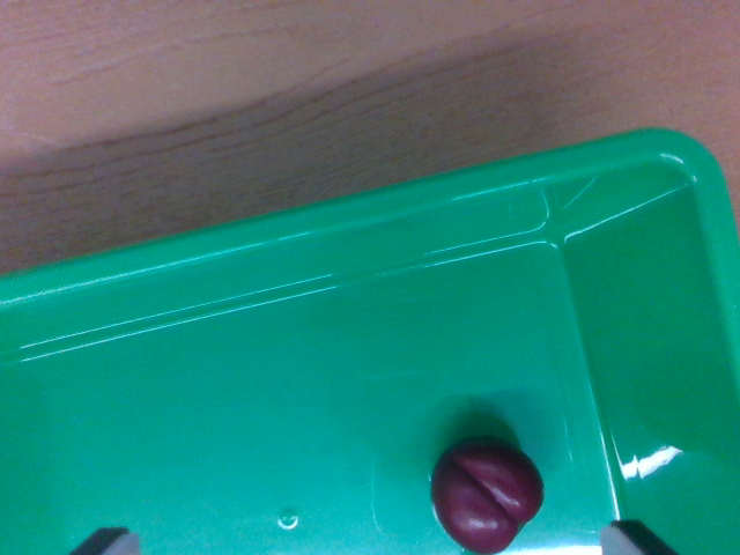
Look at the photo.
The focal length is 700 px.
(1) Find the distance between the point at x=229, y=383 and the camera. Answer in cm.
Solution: 37.6 centimeters
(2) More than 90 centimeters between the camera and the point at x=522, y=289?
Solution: No
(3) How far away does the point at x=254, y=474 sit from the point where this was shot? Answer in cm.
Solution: 37.7 centimeters
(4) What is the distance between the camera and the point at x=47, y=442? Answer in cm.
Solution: 37.7 centimeters
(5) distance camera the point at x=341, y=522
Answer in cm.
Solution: 37.8 centimeters
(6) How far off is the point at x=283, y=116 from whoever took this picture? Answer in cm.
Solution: 37.3 centimeters
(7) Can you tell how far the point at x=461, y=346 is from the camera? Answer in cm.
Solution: 37.4 centimeters
